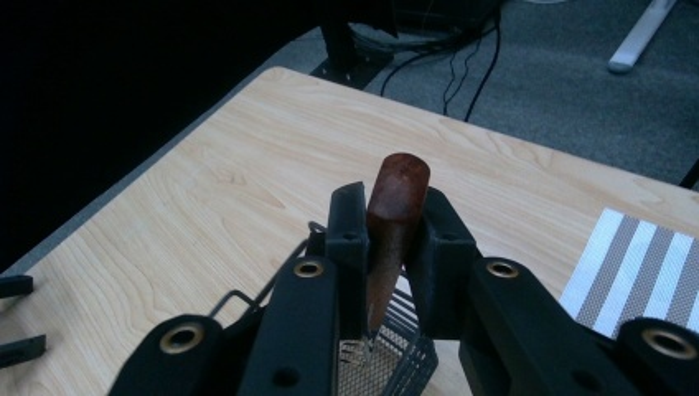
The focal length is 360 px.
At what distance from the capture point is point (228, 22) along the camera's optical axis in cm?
131.9

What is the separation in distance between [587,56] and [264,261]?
1428 millimetres

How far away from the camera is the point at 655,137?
1015 mm

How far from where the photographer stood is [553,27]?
55.77 inches

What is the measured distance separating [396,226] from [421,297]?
0.018 metres

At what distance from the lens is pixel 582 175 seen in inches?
12.98

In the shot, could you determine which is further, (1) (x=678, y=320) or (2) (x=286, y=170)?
(2) (x=286, y=170)

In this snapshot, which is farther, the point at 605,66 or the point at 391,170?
the point at 605,66

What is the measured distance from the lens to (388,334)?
284 mm

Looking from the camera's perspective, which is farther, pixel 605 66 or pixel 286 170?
pixel 605 66

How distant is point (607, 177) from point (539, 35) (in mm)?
1358

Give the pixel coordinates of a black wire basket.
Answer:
(388, 363)

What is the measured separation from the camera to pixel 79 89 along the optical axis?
1.065m

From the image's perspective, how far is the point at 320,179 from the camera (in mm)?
407

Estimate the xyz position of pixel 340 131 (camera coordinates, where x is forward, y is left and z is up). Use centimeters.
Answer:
(44.8, 1.0, 8.3)

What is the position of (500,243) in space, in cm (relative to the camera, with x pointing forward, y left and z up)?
(31.0, -13.1, -4.0)

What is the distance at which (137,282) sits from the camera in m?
0.384

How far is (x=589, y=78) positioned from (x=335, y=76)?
3.053ft
